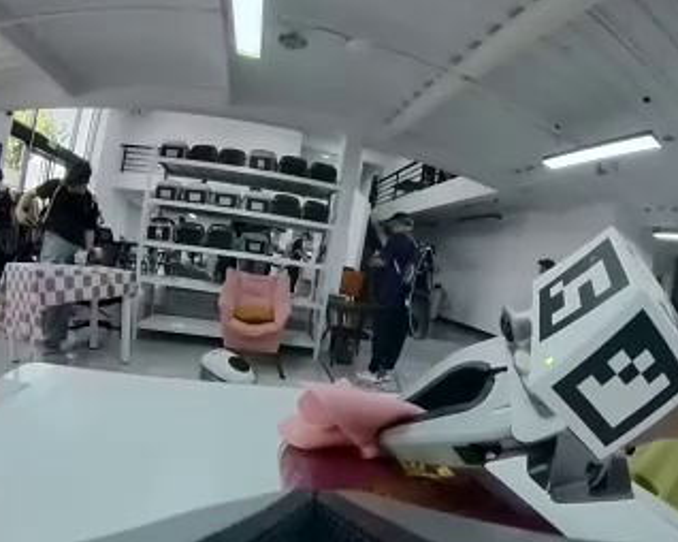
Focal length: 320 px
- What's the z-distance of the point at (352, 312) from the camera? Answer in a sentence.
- The photo places the point at (352, 312) at a depth of 3.4 metres.
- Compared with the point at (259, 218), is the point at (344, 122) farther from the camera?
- Yes.
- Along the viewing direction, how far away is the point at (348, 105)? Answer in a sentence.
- Seen from the camera, the point at (348, 105) lies at a depth of 3.8 metres.
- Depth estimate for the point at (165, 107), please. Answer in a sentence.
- The point at (165, 107) sits 3.6 metres from the camera.
